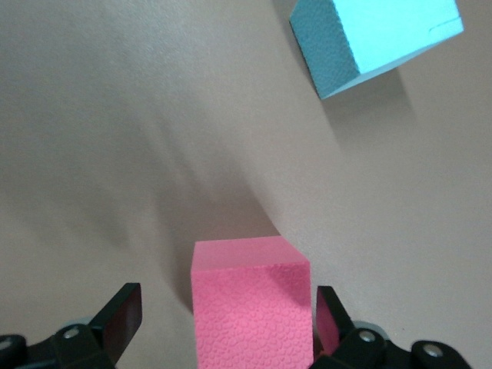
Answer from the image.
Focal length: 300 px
The gripper is, relative to the light blue block located at x=377, y=39 in this image, on the left.
Side of the red block located at x=253, y=308 the gripper is on (as seen in the image): left
Considering only the image's vertical axis, the way the light blue block located at x=377, y=39 lies from the red block located at x=253, y=308 is up.
